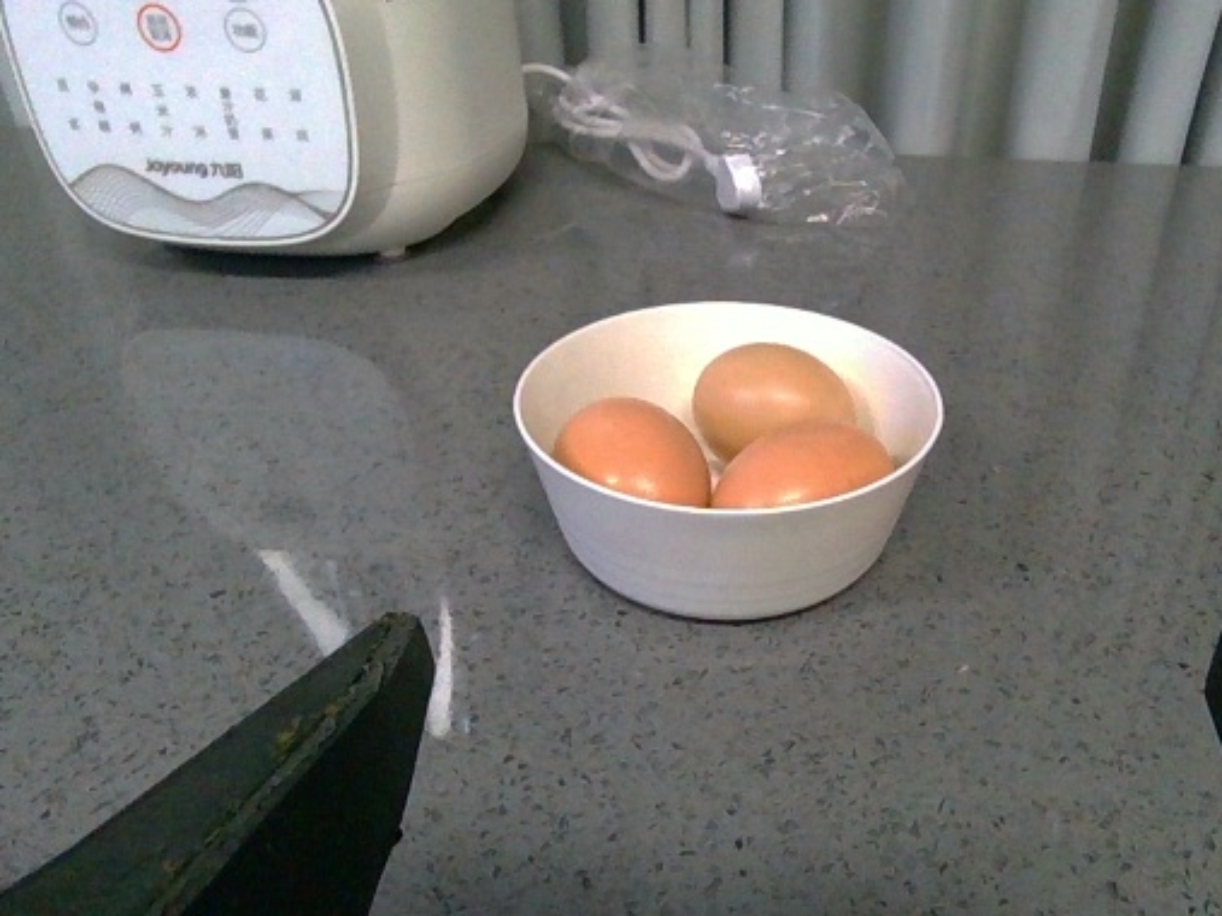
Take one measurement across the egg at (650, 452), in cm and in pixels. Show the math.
True span ≈ 4.2 cm
Opposite edges: (566, 424), (710, 472)
Apparent span = √((710 − 566)² + (472 − 424)²) = 152 px
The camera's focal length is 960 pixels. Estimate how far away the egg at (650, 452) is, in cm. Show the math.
Depth = focal length × true span / apparent span = 960 × 4.2 / 152 = 26.5 cm
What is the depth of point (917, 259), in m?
0.499
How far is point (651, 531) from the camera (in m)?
0.229
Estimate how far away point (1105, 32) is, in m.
0.627
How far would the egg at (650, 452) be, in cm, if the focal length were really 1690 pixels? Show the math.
Depth = focal length × true span / apparent span = 1690 × 4.2 / 152 = 46.7 cm
